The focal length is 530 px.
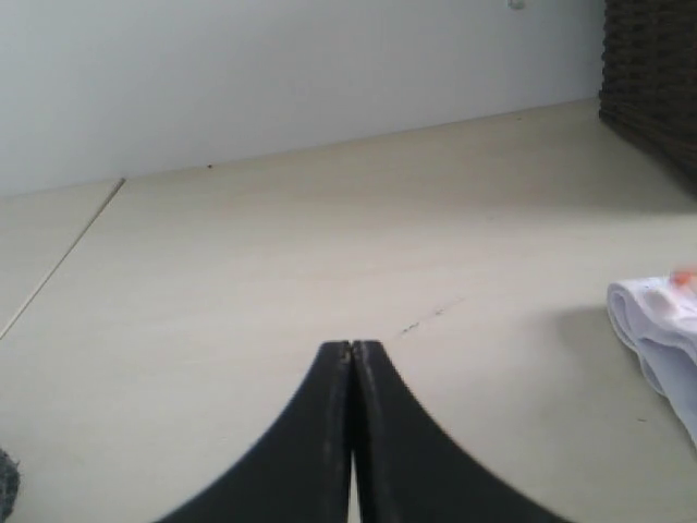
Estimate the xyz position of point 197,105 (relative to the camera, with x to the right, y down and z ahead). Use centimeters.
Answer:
(-17.9, -16.0, 65.0)

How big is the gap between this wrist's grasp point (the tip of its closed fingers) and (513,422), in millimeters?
209

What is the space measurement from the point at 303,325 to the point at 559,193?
10.31 inches

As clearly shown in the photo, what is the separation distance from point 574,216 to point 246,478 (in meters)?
0.435

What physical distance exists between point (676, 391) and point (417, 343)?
14.7 centimetres

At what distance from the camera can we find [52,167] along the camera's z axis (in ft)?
2.284

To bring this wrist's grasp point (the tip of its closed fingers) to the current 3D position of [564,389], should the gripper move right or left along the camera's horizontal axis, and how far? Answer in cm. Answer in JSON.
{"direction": "right", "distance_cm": 12.2}

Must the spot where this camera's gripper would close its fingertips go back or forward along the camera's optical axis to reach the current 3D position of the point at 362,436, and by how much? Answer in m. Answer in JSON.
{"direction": "back", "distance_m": 0.026}

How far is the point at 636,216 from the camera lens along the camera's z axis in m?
0.434

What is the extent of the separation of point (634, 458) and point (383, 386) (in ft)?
0.763

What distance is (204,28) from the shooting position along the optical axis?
60.1 cm

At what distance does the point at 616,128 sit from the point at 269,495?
594 mm

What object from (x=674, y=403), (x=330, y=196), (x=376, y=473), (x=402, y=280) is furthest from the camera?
(x=330, y=196)

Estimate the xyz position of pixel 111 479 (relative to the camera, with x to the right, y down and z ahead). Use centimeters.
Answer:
(-13.5, 14.0, 31.3)

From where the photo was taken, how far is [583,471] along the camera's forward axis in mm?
264

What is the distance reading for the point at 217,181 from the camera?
0.643 meters

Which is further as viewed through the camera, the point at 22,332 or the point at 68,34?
the point at 68,34

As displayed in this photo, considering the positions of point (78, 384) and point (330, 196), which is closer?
point (78, 384)

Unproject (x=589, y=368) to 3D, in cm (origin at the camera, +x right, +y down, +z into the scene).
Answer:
(14.2, 7.7, 31.6)

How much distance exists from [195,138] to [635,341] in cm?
53.8

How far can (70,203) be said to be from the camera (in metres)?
0.662

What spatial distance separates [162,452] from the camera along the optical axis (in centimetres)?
32.3

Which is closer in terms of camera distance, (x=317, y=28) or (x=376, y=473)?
(x=376, y=473)

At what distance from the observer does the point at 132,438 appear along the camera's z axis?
1.102ft

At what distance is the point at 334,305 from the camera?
0.408 meters

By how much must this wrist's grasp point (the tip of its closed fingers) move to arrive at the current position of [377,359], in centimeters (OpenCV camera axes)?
(0.4, -0.8, -1.4)

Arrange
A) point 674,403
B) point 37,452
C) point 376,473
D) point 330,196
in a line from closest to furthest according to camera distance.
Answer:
point 376,473
point 674,403
point 37,452
point 330,196
